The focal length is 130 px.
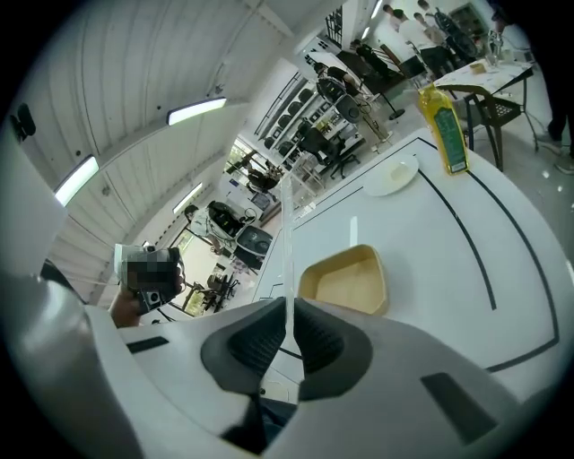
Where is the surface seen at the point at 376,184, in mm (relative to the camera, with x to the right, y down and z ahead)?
(243, -125, 331)

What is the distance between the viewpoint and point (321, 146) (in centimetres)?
208.6

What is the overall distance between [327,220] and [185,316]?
5.139 metres

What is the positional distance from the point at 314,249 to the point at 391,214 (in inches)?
9.01

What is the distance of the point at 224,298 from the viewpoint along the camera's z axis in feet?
11.735

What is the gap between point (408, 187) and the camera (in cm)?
24.3

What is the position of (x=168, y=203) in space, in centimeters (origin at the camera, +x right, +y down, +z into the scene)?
(-299.5, -62.3, 270.1)

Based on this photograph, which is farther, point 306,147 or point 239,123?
point 239,123

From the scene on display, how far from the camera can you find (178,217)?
4.138 metres

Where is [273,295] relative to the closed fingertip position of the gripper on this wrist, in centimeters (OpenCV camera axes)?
(-4.5, 16.8, 31.9)

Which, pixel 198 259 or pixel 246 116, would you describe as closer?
pixel 246 116

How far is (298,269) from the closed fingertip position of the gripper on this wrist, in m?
0.312

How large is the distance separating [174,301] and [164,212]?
2.787m

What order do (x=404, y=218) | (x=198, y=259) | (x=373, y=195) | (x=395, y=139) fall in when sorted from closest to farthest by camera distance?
(x=404, y=218)
(x=373, y=195)
(x=395, y=139)
(x=198, y=259)

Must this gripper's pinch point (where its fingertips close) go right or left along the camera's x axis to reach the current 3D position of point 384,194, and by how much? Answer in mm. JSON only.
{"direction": "right", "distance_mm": 242}

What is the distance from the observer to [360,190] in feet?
1.241

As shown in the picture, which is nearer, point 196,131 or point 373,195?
point 373,195

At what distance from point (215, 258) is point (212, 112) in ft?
14.907

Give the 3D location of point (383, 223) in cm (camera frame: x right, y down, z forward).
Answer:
(20.4, -1.2, 26.0)

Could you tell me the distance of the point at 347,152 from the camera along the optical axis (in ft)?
9.149

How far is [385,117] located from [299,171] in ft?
8.486

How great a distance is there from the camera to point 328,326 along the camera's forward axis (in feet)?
0.259

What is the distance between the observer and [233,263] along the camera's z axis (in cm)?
206.1

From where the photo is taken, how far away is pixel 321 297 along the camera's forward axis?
0.259 meters

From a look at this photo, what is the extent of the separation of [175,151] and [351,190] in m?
3.332

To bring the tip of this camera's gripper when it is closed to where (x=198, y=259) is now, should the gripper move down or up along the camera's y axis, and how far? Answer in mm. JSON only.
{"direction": "down", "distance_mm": 1058}

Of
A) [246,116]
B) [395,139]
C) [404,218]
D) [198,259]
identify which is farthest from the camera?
[198,259]
